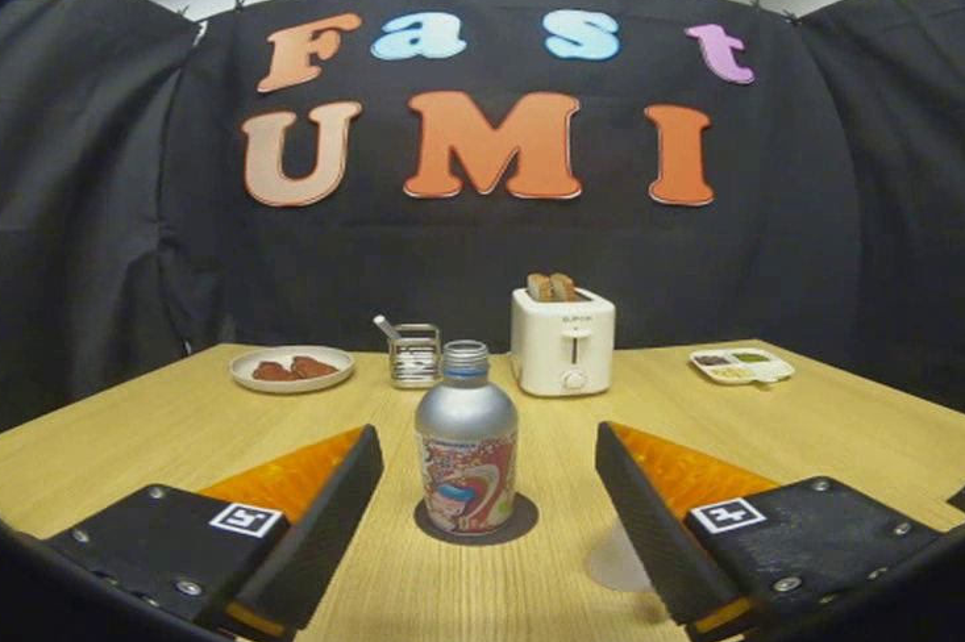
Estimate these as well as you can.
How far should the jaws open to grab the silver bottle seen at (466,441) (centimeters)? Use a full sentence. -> The width across the silver bottle seen at (466,441) works out to 6.4cm.
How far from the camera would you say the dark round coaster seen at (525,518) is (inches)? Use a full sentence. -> The distance from the camera to the dark round coaster seen at (525,518) is 11.5in.
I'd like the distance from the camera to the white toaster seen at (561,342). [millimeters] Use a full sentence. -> From where the picture was taken, the white toaster seen at (561,342) is about 527mm away.
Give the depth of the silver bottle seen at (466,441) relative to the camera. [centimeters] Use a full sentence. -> The camera sees the silver bottle seen at (466,441) at a depth of 25.2cm.
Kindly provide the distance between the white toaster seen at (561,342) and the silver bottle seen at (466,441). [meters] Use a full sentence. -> The segment joining the white toaster seen at (561,342) and the silver bottle seen at (466,441) has a length of 0.300m.
